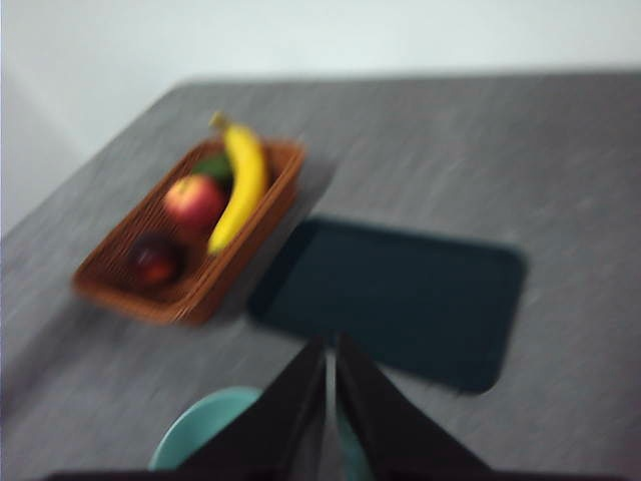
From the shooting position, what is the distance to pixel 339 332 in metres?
0.449

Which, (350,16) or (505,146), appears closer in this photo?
(505,146)

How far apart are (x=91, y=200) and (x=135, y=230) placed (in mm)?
231

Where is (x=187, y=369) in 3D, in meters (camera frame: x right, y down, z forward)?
(-0.147, 0.136, 0.474)

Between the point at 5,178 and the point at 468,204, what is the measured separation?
1127 mm

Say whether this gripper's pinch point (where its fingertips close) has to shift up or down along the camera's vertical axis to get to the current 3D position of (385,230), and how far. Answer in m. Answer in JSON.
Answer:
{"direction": "up", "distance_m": 0.039}

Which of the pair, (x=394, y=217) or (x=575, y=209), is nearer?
(x=575, y=209)

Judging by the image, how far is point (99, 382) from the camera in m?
0.496

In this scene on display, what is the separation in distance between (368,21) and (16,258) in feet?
2.180

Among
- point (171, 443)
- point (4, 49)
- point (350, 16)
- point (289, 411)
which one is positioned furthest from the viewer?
point (4, 49)

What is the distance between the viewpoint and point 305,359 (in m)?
0.104

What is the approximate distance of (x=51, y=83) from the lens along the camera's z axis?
1236mm

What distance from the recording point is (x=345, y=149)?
658 mm

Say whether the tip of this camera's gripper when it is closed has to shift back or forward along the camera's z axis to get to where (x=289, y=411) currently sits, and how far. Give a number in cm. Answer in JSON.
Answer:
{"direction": "back", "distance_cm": 4.2}

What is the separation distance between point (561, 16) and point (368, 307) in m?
0.475

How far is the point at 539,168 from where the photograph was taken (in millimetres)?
526

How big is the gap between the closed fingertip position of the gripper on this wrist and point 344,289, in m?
0.362

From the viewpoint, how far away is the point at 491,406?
1.203 ft

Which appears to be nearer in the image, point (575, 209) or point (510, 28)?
point (575, 209)

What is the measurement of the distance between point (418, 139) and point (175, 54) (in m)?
0.606

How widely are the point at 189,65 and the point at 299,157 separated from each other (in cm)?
54.4

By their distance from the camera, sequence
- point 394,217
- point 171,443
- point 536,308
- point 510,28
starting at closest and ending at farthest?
point 171,443 < point 536,308 < point 394,217 < point 510,28

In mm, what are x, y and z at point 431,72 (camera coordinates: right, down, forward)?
(168, -272, 740)

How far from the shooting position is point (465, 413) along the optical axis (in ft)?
1.209

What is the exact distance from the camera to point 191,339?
19.68 inches

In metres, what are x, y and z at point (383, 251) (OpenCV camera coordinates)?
(0.061, 0.013, 0.504)

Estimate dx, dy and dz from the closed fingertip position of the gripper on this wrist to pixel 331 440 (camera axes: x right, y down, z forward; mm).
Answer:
(1, 141, 261)
